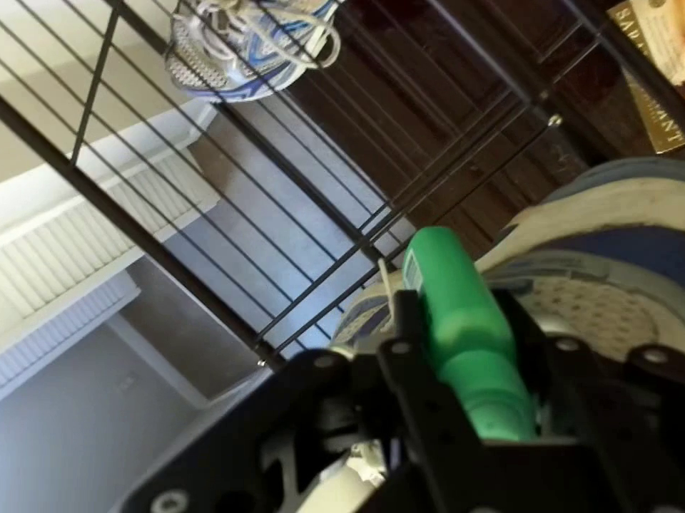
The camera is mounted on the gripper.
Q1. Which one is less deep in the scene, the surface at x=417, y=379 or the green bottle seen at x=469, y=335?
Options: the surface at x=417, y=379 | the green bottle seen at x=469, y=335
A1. the surface at x=417, y=379

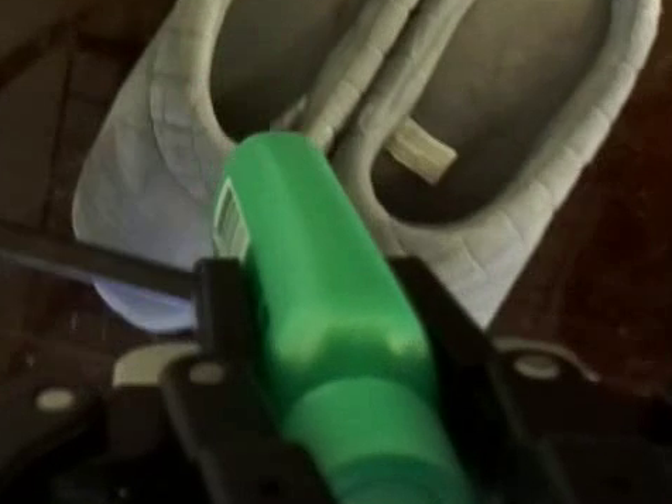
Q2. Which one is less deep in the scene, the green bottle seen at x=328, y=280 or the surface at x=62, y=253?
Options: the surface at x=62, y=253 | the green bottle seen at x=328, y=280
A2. the green bottle seen at x=328, y=280

